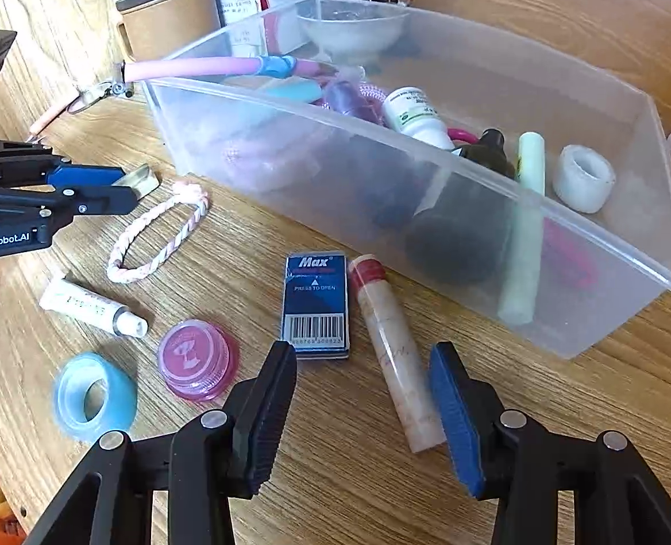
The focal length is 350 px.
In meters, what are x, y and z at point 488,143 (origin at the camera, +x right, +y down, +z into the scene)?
(0.078, -0.067, 0.163)

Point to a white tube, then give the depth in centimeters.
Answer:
(91, 312), 14.5 centimeters

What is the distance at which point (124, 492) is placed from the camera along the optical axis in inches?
2.07

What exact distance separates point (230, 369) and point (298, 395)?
29 mm

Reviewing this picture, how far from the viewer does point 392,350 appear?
0.127 m

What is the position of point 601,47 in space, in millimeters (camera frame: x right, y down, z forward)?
(230, -198, 198)

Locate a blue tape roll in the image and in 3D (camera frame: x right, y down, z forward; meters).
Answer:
[92,396], at (-0.117, 0.059, 0.133)

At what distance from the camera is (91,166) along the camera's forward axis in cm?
18.9

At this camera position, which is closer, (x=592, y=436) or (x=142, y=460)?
(x=142, y=460)

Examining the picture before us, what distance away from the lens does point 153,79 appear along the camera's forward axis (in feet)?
0.468

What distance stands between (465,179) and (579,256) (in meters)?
0.041

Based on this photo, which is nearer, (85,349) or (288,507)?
(288,507)

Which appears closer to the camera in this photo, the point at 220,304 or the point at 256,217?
the point at 220,304

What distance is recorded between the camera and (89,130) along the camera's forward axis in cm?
27.9

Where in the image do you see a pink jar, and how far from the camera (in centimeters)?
(197, 359), 12.8 centimeters

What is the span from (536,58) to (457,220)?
152 millimetres

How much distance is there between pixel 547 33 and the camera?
222 millimetres

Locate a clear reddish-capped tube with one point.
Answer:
(396, 349)

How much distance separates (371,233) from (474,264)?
4.6 centimetres

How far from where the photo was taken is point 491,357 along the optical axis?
135 mm

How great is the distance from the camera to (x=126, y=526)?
4.6cm
